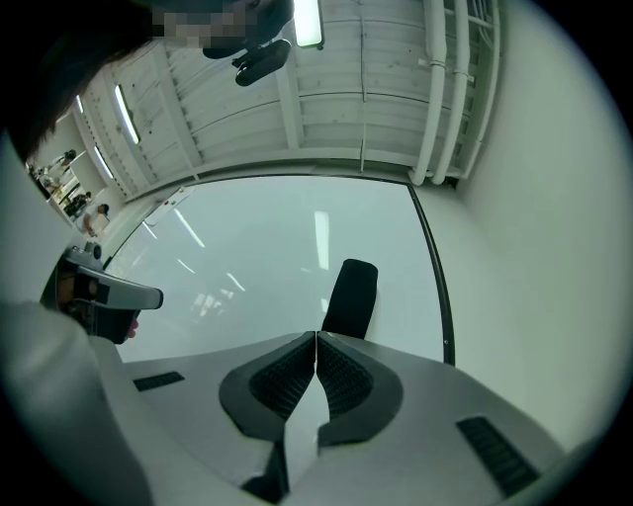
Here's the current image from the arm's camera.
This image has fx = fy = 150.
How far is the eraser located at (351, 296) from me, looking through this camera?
around 17.8 centimeters
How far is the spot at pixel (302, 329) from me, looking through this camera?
around 18.4 centimeters
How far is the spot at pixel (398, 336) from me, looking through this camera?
around 16.8 centimeters
